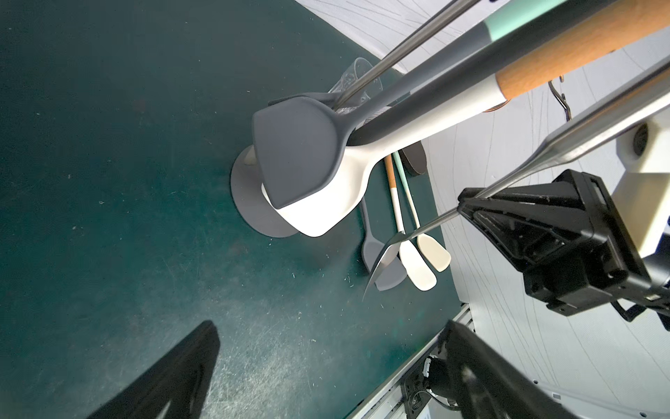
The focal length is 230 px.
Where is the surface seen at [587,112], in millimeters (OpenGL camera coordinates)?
(143, 47, -130)

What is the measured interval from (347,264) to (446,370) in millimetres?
291

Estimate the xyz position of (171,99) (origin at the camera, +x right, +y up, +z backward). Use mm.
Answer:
(-191, 115, -281)

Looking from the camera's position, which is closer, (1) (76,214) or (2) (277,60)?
(1) (76,214)

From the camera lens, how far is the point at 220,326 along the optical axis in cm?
26.5

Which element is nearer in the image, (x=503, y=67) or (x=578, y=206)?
(x=503, y=67)

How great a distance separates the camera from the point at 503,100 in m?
0.141

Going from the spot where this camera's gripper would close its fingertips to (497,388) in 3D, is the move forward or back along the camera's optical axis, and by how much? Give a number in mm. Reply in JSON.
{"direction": "back", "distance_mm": 28}

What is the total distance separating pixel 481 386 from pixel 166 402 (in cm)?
9.8

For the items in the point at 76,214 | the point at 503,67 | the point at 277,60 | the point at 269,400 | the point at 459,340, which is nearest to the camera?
the point at 459,340

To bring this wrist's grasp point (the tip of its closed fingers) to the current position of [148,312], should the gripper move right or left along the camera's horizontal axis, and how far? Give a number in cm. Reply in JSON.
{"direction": "left", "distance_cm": 17.7}

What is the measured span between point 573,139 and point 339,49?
525mm

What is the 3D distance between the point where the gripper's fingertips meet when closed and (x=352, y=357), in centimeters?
34.1

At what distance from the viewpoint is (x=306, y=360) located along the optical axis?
1.069ft

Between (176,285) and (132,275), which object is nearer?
(132,275)

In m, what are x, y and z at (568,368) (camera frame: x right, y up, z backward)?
(0.564, -0.370, -0.556)

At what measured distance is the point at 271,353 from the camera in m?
0.297

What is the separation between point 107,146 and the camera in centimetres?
23.3

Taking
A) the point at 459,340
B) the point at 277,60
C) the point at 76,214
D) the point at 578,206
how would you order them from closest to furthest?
1. the point at 459,340
2. the point at 578,206
3. the point at 76,214
4. the point at 277,60

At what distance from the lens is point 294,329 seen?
0.323 meters

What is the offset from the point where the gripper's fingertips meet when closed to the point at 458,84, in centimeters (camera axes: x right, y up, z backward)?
(8.1, 12.2, -5.5)

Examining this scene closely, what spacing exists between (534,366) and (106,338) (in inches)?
34.23

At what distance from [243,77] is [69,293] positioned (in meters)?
0.306

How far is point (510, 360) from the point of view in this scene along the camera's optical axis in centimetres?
63.9

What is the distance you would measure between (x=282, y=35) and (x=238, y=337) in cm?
46.2

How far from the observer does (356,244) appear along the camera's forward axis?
0.442 meters

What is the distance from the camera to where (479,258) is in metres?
0.676
